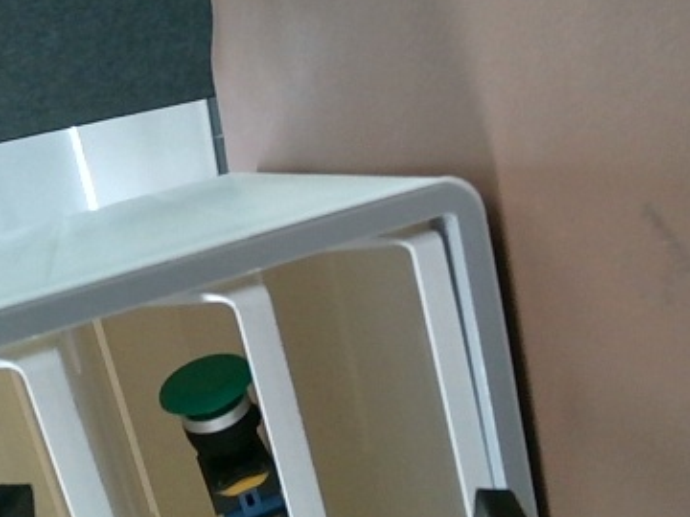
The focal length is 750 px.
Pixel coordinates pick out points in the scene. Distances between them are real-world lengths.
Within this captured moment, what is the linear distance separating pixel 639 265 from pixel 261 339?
0.113m

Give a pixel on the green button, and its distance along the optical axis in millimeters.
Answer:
(207,395), 288 millimeters

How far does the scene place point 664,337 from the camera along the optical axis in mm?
200

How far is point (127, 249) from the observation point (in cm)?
25.8

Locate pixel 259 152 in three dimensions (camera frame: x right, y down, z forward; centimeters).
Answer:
(-6.6, -8.2, 56.7)

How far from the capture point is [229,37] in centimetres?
56.3

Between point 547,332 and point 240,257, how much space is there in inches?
4.19

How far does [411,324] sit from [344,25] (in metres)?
0.152

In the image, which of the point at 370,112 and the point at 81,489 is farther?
the point at 370,112

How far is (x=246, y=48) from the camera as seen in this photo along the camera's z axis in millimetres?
522

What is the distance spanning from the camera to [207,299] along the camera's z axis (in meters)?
0.228

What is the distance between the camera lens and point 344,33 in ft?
1.144

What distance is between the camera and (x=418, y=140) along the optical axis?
0.307 meters

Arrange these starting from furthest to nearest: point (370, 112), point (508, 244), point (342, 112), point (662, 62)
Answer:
point (342, 112)
point (370, 112)
point (508, 244)
point (662, 62)

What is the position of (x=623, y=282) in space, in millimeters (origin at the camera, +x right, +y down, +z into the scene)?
(77, 6, 209)

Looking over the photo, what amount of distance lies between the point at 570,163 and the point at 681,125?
0.145 feet

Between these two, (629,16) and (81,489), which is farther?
(81,489)

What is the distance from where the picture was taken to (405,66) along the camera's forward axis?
0.984ft
